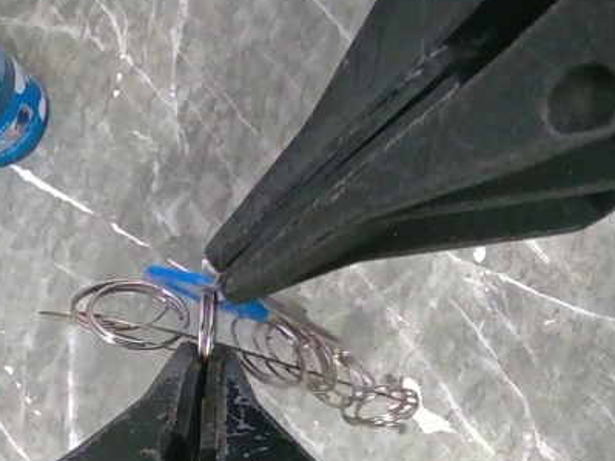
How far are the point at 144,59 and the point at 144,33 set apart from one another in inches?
0.69

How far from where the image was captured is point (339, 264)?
14.1 cm

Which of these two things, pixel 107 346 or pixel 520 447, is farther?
pixel 107 346

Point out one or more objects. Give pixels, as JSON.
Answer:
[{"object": "keyring", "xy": [125, 313]}, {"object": "blue tag", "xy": [252, 309]}]

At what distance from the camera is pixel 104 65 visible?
400 mm

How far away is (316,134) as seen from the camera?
0.11 m

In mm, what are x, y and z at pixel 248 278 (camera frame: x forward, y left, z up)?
(129, 12, -9)

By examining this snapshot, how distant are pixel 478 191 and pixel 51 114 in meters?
0.34

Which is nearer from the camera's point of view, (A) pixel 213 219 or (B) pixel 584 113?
(B) pixel 584 113

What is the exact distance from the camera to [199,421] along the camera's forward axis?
9.9 centimetres

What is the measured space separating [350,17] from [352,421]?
22.3 cm

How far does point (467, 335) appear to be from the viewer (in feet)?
1.11

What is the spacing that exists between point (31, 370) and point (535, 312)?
0.883 ft

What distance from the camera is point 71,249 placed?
371mm

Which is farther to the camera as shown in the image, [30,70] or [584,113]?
[30,70]

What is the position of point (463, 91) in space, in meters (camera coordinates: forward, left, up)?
(0.096, -0.021, 0.019)

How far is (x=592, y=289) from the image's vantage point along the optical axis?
33.7 cm

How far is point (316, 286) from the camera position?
35.1 cm
